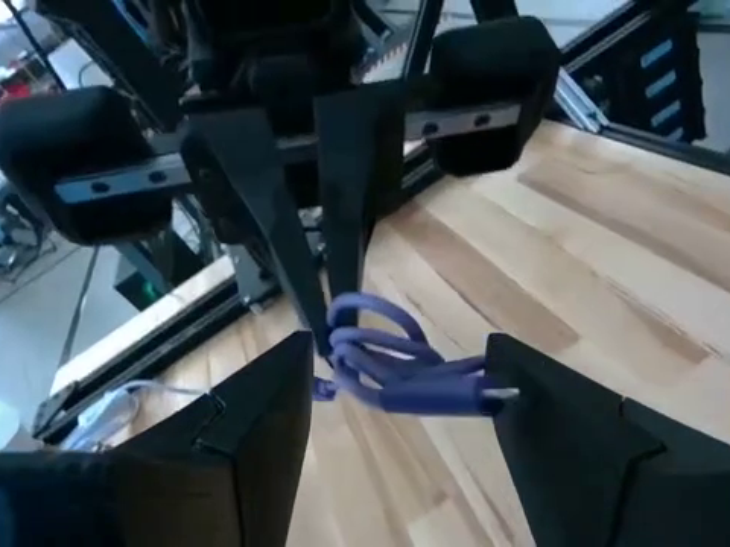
From the viewpoint, pixel <15, 331> is farther than pixel <511, 524> by approximately 320.6 centimeters.
